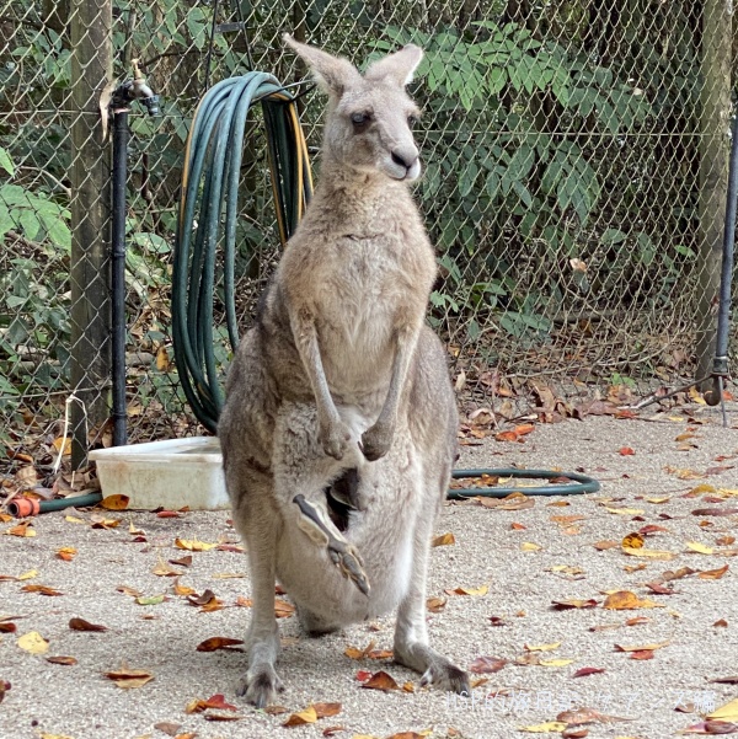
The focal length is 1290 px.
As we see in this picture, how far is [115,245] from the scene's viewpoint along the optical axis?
4941 mm

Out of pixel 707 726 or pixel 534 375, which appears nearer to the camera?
pixel 707 726

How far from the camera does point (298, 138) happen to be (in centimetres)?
489

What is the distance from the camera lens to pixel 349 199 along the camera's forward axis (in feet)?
10.0

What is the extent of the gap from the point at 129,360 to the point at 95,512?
1.14m

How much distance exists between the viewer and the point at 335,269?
3008 mm

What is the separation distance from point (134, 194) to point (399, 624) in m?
3.18

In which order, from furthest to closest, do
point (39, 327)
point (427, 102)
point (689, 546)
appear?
1. point (427, 102)
2. point (39, 327)
3. point (689, 546)

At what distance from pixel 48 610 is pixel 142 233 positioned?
90.5 inches

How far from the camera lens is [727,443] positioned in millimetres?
6098

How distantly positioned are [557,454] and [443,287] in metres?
1.09

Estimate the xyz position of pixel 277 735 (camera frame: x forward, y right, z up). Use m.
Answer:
(2.69, -0.19, -0.76)

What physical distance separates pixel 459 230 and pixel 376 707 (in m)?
4.04

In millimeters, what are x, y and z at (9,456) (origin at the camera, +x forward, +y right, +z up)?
(5172, -1439, -349)

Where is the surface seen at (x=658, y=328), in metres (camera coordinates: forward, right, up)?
(7.52, 1.69, 0.24)

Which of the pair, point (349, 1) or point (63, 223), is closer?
point (63, 223)

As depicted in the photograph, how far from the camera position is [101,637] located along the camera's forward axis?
3.32 metres

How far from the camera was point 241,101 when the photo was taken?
464 cm

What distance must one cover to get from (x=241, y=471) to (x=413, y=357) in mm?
512

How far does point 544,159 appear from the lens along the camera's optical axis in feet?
21.8

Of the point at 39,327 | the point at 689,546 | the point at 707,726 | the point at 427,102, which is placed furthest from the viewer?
the point at 427,102

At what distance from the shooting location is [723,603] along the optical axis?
358 centimetres
